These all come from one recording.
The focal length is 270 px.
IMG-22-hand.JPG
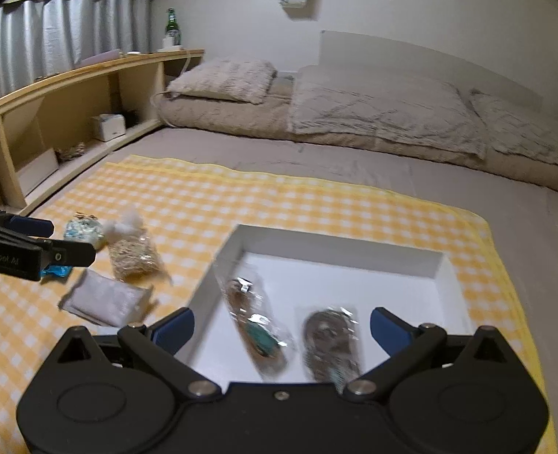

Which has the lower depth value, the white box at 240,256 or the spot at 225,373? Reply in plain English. Between the white box at 240,256 and the spot at 225,373, the one more in the foreground is the spot at 225,373.
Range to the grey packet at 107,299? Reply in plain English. Along the camera's viewing axis, the grey packet at 107,299 is 0.302 metres out.
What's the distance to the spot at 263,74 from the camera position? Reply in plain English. The photo places the spot at 263,74 at a depth of 0.947 metres.
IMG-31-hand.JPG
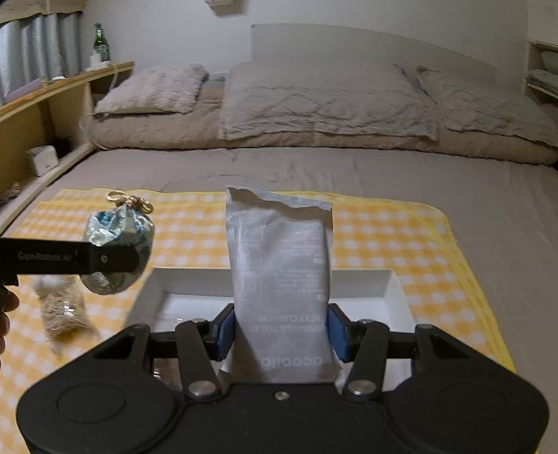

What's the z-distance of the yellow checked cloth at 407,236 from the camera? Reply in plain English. The distance between the lens and the yellow checked cloth at 407,236 is 0.450 metres.
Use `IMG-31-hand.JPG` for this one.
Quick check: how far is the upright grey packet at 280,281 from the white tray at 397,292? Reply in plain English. The distance of the upright grey packet at 280,281 from the white tray at 397,292 is about 0.232 metres.
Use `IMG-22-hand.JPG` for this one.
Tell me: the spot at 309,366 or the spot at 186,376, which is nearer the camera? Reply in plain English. Comparing the spot at 309,366 with the spot at 186,376, the nearer to the camera is the spot at 186,376.
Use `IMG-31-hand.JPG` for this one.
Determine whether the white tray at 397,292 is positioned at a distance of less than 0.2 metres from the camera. No.
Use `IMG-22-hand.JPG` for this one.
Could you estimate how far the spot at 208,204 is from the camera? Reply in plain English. Measured from the camera, the spot at 208,204 is 0.546 metres away.
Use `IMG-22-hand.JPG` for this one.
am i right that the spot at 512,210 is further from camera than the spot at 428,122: No.
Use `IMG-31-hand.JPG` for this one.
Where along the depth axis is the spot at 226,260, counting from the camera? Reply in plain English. The photo places the spot at 226,260 at a depth of 0.416 metres.
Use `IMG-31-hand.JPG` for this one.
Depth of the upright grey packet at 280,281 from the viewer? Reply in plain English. The camera sees the upright grey packet at 280,281 at a depth of 0.124 metres.
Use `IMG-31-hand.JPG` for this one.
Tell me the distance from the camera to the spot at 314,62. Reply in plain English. The depth at the spot at 314,62 is 0.903 metres.
